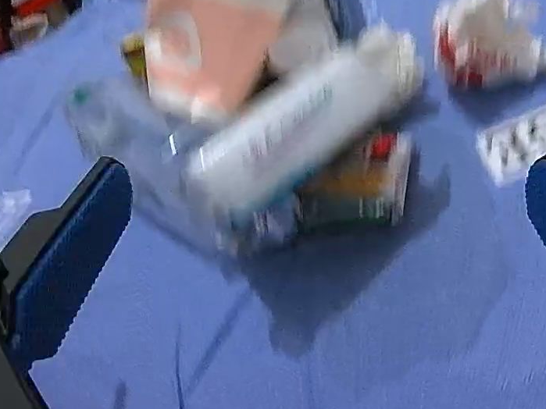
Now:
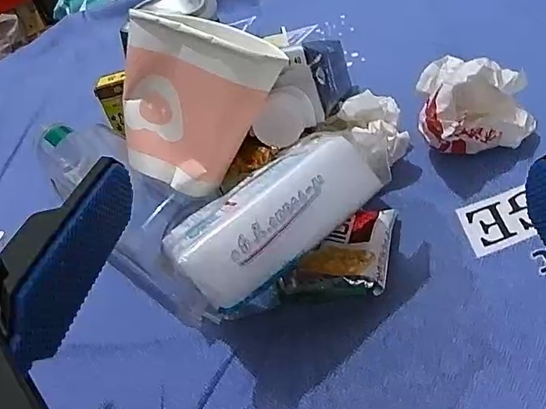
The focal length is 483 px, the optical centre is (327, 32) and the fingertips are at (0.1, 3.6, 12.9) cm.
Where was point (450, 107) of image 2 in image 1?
[462, 32]
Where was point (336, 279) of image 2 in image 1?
[354, 201]
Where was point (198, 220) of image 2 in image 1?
[214, 140]
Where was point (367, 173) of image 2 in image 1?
[378, 88]
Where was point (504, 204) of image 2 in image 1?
[522, 125]
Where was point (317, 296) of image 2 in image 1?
[335, 228]
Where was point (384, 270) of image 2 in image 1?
[403, 193]
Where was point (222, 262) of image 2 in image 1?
[236, 176]
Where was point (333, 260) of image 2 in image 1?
[351, 183]
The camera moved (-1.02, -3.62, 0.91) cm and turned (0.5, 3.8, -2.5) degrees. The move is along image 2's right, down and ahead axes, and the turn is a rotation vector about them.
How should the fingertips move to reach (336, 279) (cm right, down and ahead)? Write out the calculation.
In image 1: (354, 201)
Lens distortion: too large to triangulate
Depth by eye ≈ 21.4 cm
Right of the camera ≈ 0.4 cm
Down from the camera ≈ 12.0 cm
From the fingertips = (right, down, depth) - fingertips = (0.4, 12.0, 21.4) - (0.1, 3.6, 12.9) = (0.3, 8.4, 8.5) cm
Between the fingers? no
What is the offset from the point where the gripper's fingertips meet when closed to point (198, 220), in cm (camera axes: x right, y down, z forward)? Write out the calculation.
In image 1: (214, 140)
Lens distortion: too large to triangulate
Depth by eye ≈ 19.6 cm
Right of the camera ≈ -5.7 cm
Down from the camera ≈ 8.3 cm
From the fingertips = (right, down, depth) - fingertips = (-5.7, 8.3, 19.6) - (0.1, 3.6, 12.9) = (-5.8, 4.7, 6.7) cm
Between the fingers? no
